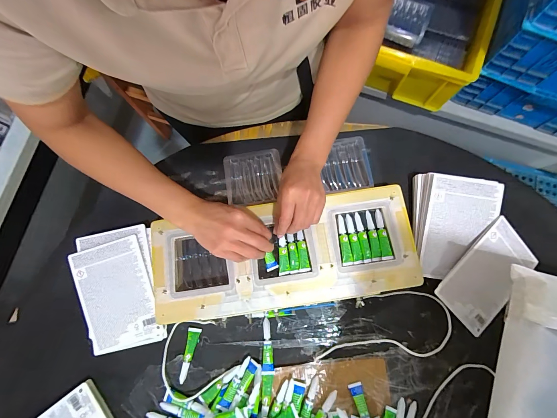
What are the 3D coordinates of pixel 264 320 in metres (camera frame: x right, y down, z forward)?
(-0.024, 0.187, 0.457)

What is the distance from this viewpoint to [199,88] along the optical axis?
0.321 meters

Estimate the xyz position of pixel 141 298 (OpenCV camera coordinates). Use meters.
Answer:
(-0.227, 0.148, 0.451)

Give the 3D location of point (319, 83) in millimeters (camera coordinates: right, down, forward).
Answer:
(60, -183, 399)

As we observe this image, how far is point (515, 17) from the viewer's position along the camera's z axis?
54.3cm

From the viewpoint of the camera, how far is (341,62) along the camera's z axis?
37.2 cm

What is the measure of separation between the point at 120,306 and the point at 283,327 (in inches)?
10.69

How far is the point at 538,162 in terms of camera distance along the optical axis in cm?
81.7

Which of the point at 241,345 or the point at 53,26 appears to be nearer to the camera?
the point at 53,26

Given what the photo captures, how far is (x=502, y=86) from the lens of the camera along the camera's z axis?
0.628 metres

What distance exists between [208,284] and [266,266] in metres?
0.100

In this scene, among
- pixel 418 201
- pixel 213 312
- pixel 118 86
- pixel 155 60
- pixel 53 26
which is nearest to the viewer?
pixel 53 26

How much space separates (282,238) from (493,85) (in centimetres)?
63.0

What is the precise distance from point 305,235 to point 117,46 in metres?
0.336

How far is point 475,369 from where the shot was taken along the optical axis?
43.0cm

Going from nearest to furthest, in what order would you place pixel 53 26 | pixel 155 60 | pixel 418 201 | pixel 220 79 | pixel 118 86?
pixel 53 26
pixel 155 60
pixel 220 79
pixel 418 201
pixel 118 86

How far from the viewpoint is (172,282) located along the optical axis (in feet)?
1.454

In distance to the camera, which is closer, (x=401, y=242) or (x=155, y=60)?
(x=155, y=60)

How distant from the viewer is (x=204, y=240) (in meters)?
0.386

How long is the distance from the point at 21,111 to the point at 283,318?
1.487ft

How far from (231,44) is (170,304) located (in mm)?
378

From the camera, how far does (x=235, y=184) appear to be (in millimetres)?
503

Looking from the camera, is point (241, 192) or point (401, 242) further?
point (241, 192)
